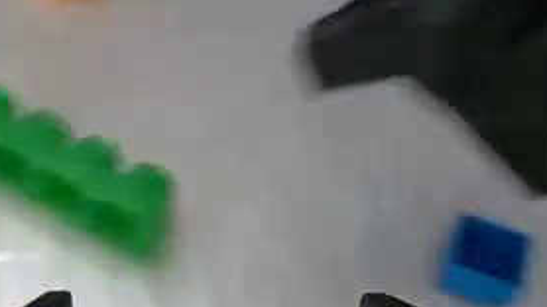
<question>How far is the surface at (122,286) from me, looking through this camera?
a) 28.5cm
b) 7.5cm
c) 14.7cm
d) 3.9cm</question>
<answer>a</answer>
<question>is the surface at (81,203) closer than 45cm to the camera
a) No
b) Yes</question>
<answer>b</answer>
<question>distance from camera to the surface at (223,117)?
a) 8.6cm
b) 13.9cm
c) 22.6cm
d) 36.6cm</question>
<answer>d</answer>
